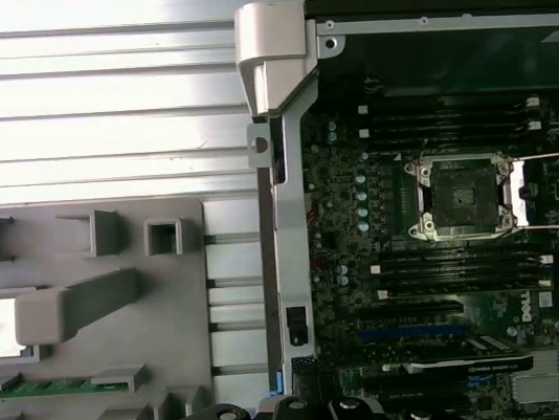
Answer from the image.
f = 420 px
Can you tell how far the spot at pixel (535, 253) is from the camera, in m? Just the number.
0.356
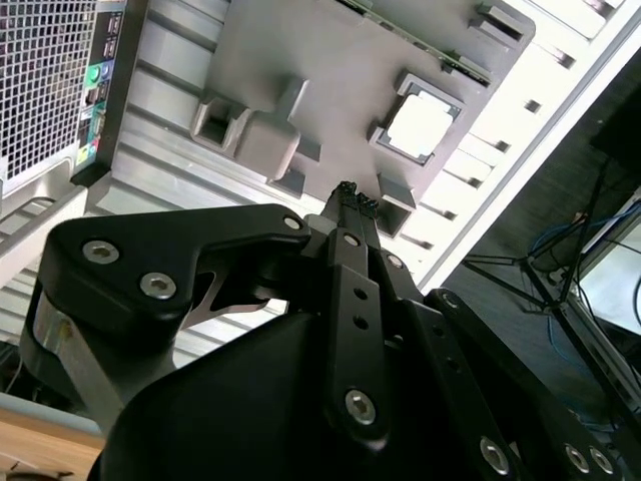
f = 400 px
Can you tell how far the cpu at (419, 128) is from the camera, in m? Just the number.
0.327
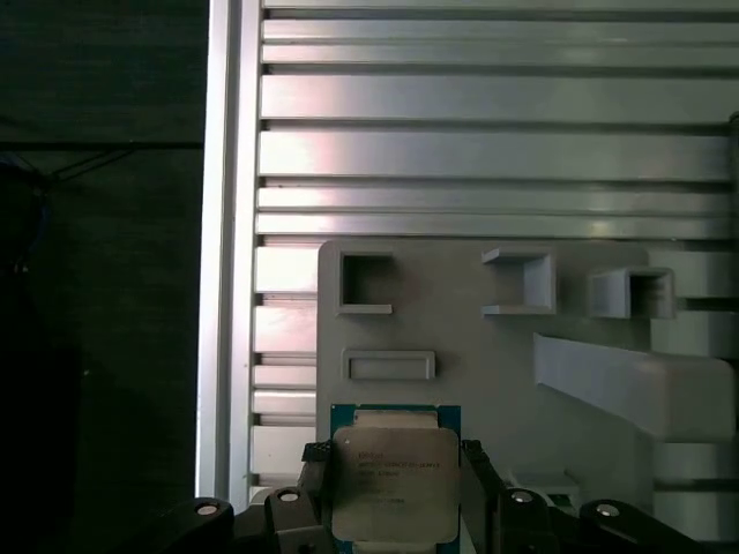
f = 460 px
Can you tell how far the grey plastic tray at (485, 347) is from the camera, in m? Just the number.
0.297
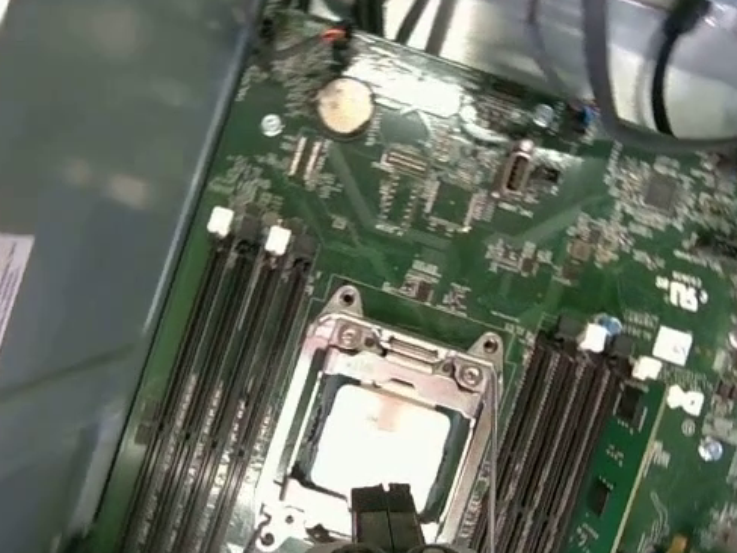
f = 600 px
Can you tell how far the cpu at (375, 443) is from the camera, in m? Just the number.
0.214
